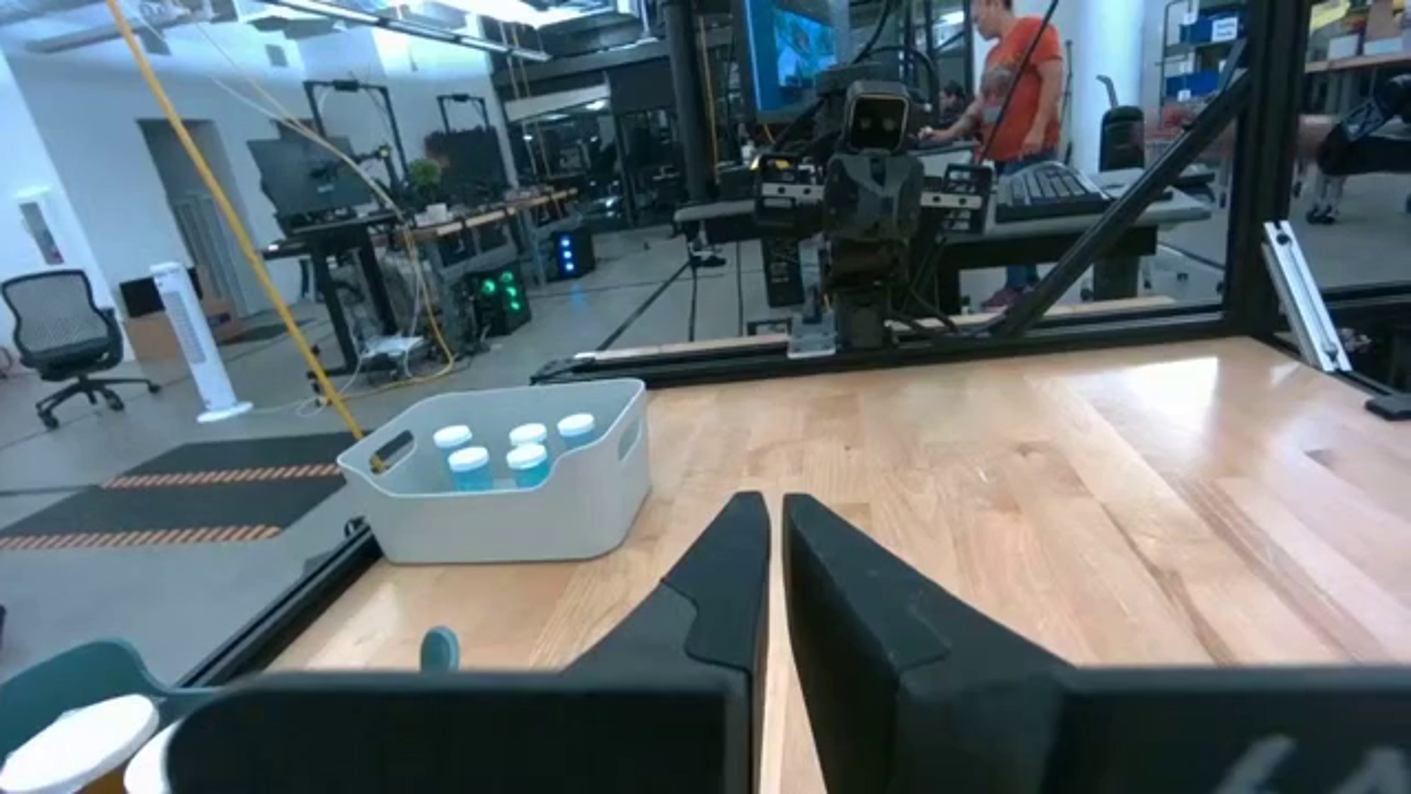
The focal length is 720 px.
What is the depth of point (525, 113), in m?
4.746
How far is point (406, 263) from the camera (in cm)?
401.6
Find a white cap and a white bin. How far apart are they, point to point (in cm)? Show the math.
White cap: at (80, 748), depth ≈ 25.6 cm
White bin: at (561, 519), depth ≈ 45.1 cm
Gap in the image plane ≈ 14.3 cm
Depth gap = 45.1 - 25.6 = 19.5 cm
Straight-line distance = √(gap in the image plane² + depth gap²) = √(14.3² + 19.5²) = 24.2 cm
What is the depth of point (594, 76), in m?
4.706
